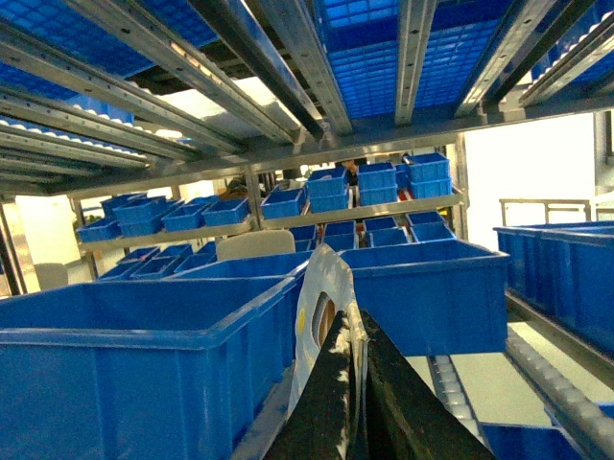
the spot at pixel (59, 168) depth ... 102.5 cm
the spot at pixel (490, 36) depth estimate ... 60.5 cm
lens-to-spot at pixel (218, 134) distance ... 93.1 cm
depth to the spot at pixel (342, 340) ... 8.2 cm
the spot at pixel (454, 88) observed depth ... 83.6 cm
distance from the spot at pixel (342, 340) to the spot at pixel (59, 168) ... 119.1 cm
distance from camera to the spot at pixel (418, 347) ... 70.2 cm
